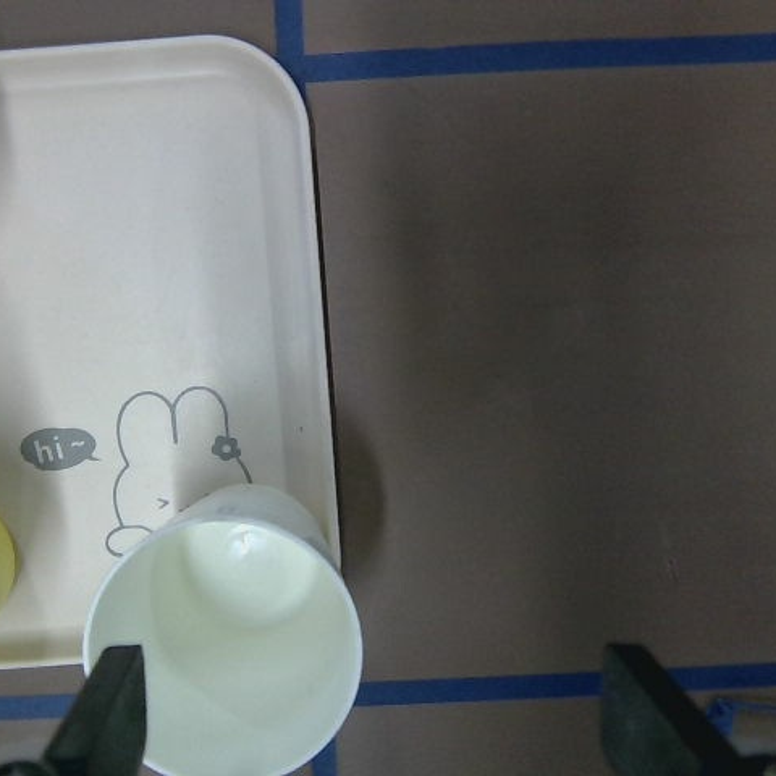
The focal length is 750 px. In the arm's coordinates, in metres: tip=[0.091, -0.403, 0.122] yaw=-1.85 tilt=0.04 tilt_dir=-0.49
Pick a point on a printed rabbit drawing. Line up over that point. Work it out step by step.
Printed rabbit drawing: pixel (170, 445)
Going straight down, the gripper lands at: (354, 515)
Gap right in the picture ≈ -0.070 m
Gap up in the picture ≈ 0.029 m
Picture right, in the arm's axes = (cos(yaw), sin(yaw)) = (cos(-1.85), sin(-1.85)) = (-0.276, -0.961)
Picture up, in the arm's axes = (-sin(yaw), cos(yaw)) = (0.961, -0.276)
Move = gap right × picture right + gap up × picture up = -0.070 × (-0.276, -0.961) + 0.029 × (0.961, -0.276) = (0.047, 0.059) m
New position = tip + move = (0.091, -0.403) + (0.047, 0.059) = (0.138, -0.344) m
Distance to move = √(0.047² + 0.059²) = 0.075 m
Lined up to begin with (within 0.02 m)? 0.075 ≥ 0.02, so no
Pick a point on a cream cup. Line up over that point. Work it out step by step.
Cream cup: pixel (225, 639)
Going straight down, the gripper lands at: (354, 515)
Gap right in the picture ≈ -0.050 m
Gap up in the picture ≈ -0.043 m
Picture right, in the arm's axes = (cos(yaw), sin(yaw)) = (cos(-1.85), sin(-1.85)) = (-0.276, -0.961)
Picture up, in the arm's axes = (-sin(yaw), cos(yaw)) = (0.961, -0.276)
Move = gap right × picture right + gap up × picture up = -0.050 × (-0.276, -0.961) + (-0.043) × (0.961, -0.276) = (-0.028, 0.060) m
New position = tip + move = (0.091, -0.403) + (-0.028, 0.060) = (0.063, -0.343) m
Distance to move = √((-0.028)² + 0.060²) = 0.066 m
Lined up to begin with (within 0.02 m)? 0.066 ≥ 0.02, so no
